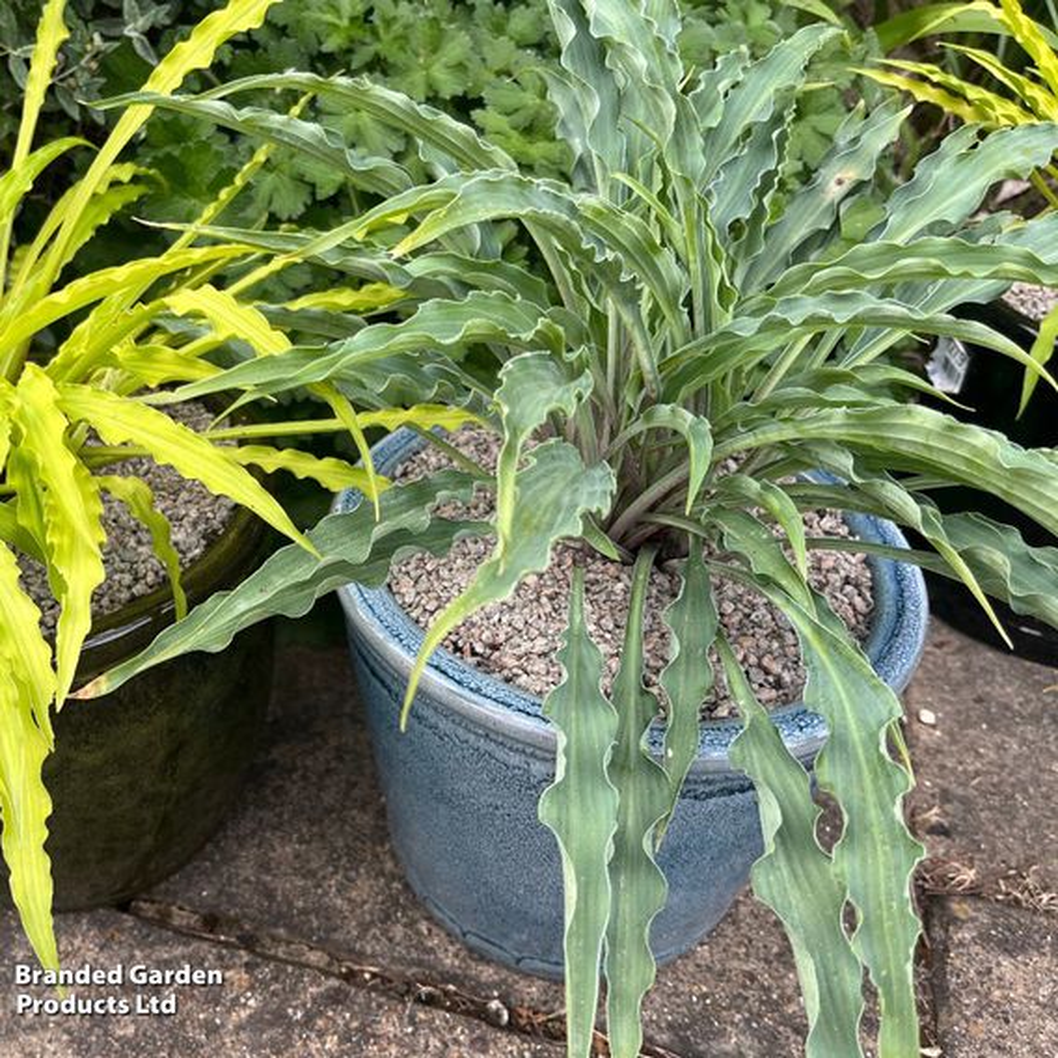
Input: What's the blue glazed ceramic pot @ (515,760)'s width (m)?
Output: about 0.292 metres
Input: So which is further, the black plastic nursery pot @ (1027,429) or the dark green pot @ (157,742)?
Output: the black plastic nursery pot
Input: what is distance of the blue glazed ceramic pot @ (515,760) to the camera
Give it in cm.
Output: about 94.1 centimetres
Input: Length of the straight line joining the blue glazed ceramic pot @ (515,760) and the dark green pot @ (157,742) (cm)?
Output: about 20.5 centimetres
